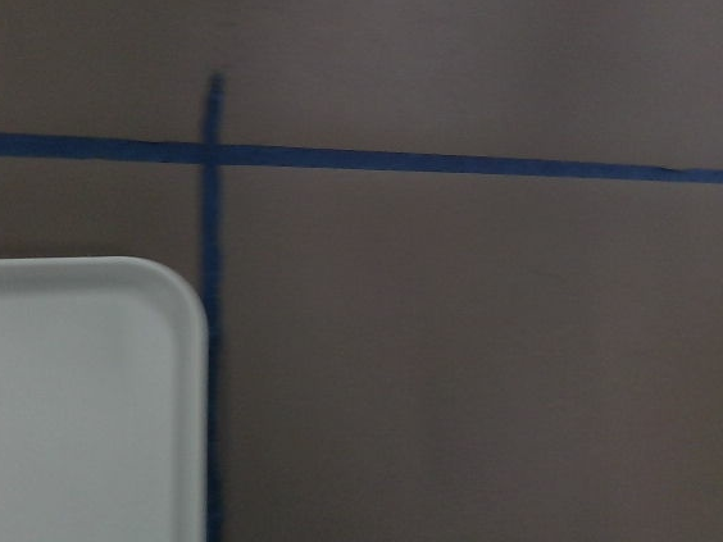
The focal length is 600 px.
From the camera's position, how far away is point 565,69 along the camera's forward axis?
39.9cm

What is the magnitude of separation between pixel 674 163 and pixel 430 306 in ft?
0.763

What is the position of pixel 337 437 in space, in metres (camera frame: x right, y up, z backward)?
(-0.012, -0.085, -0.304)

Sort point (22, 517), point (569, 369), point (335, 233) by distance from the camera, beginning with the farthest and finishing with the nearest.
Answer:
point (569, 369) > point (335, 233) > point (22, 517)

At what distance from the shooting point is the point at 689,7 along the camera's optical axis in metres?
0.458

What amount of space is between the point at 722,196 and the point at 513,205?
0.191 meters

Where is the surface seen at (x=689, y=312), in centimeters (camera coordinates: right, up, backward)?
(22.7, -2.8, -40.8)

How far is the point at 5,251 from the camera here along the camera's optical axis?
25.1cm

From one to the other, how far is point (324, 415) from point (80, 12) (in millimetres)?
222

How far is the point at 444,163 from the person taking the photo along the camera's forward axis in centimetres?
34.8

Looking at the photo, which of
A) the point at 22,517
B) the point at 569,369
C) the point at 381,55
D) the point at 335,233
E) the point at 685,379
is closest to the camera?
the point at 22,517

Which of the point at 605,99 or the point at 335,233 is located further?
the point at 605,99

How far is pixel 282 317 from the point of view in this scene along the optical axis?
29.8cm

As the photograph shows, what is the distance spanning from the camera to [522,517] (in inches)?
13.38

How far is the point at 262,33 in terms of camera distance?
0.311 meters

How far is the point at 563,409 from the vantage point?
1.177 ft

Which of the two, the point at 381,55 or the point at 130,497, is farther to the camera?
the point at 381,55

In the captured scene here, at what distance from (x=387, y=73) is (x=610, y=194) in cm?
17.5

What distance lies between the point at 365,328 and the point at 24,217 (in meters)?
0.166

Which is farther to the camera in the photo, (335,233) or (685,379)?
(685,379)

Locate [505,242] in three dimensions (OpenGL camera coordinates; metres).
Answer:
(0.087, 0.017, -0.360)

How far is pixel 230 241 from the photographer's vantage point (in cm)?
29.1

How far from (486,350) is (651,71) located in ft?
0.835
